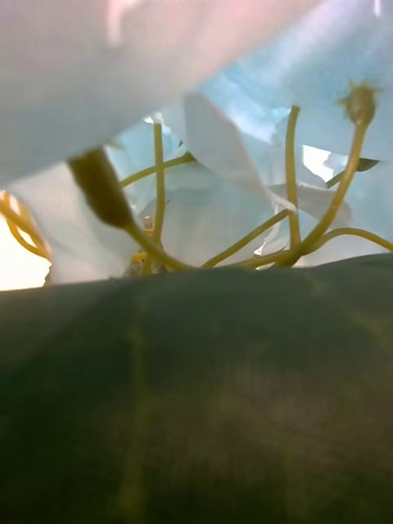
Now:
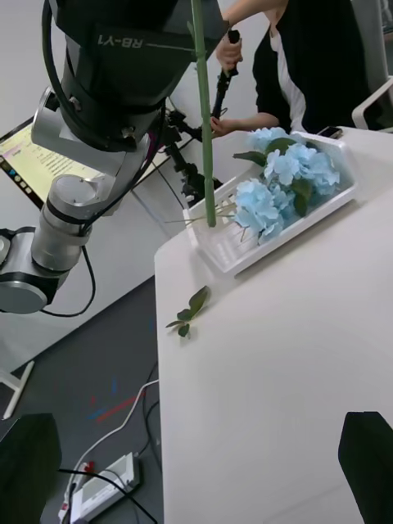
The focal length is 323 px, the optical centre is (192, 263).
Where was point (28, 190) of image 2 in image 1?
out of view
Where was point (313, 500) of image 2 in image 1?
out of view
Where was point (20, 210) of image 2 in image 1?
out of view
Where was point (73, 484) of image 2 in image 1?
out of view
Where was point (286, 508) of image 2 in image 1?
out of view
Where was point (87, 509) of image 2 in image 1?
out of view
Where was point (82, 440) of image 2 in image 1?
out of view
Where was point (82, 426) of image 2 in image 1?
out of view
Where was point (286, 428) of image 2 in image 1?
out of view
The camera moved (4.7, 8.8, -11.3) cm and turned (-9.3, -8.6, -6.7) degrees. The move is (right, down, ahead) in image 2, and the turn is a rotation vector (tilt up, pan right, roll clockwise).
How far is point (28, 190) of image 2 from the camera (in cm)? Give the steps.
Same point in image 1: out of view, so can't triangulate
Depth ≈ 179.4 cm
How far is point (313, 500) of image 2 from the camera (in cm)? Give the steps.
Same point in image 1: out of view, so can't triangulate
Depth ≈ 33.6 cm
